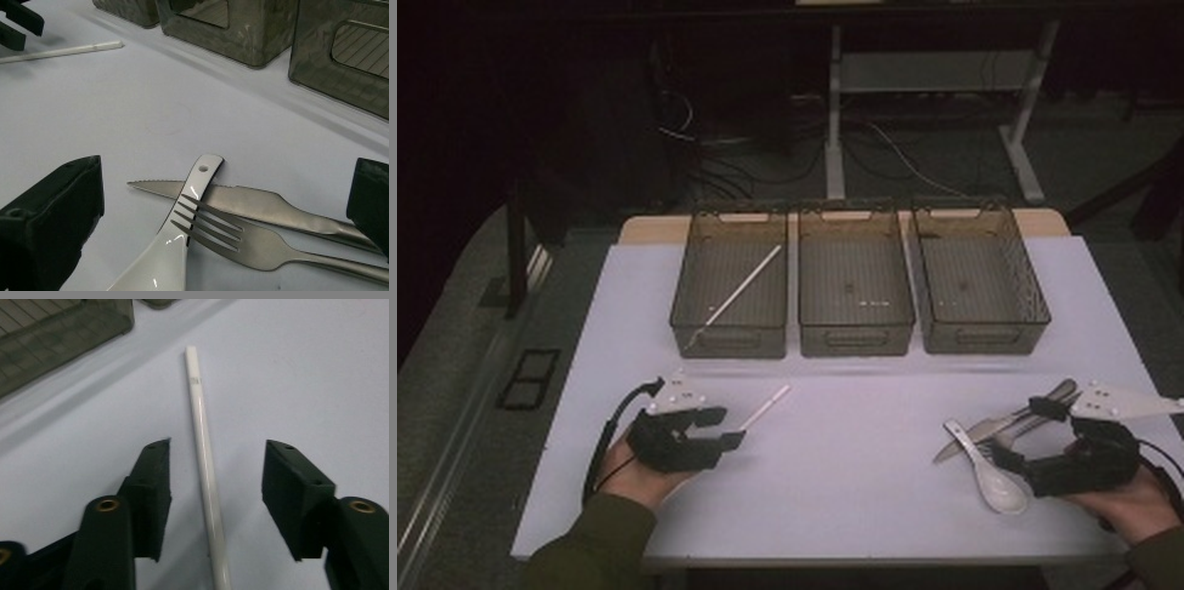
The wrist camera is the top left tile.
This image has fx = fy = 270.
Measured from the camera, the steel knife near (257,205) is 15.6 cm away.
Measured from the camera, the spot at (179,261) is 13.3 cm away.
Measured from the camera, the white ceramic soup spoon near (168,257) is 13.5 cm away.
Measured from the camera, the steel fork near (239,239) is 14.5 cm away.
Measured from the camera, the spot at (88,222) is 7.7 cm away.
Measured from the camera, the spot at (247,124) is 20.4 cm away.
